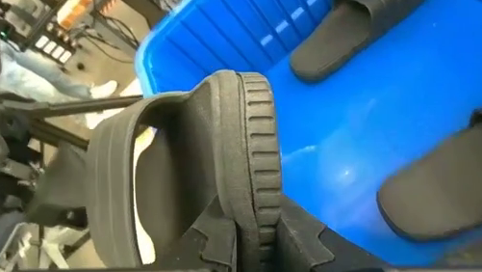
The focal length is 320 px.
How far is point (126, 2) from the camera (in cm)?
52.9
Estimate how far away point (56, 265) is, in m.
2.077
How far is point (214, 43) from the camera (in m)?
0.504
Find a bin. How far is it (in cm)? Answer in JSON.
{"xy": [364, 120], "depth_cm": 43.9}
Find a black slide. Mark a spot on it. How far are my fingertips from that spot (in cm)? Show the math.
Where the fingertips would meet: pixel (256, 200), depth ≈ 10.9 cm
Black slide: pixel (464, 187), depth ≈ 31.8 cm
Forward = object depth − fingertip depth = 31.8 − 10.9 = 20.9 cm
Right of the fingertips ≈ 23.3 cm
Down from the fingertips ≈ 2.3 cm
Total distance = √(forward² + right² + down²) = √(20.9² + 23.3² + 2.3²) = 31.4 cm
